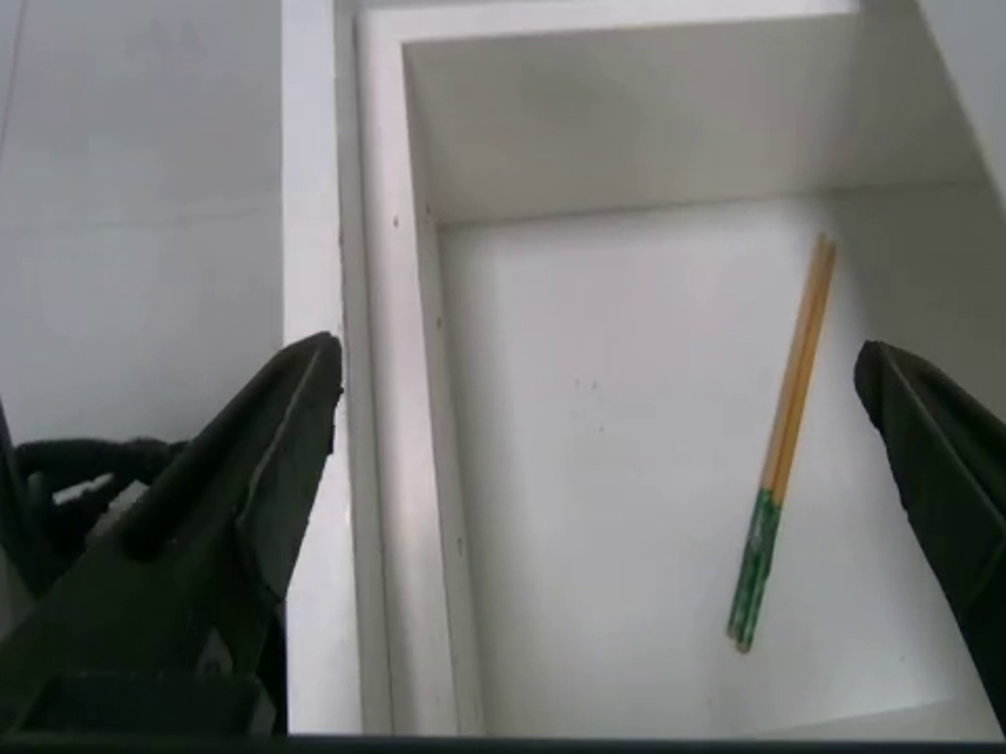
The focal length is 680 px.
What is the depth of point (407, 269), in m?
0.253
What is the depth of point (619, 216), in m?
0.411
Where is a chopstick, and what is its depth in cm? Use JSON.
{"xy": [757, 556], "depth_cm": 34.9}
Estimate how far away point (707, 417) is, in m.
0.379
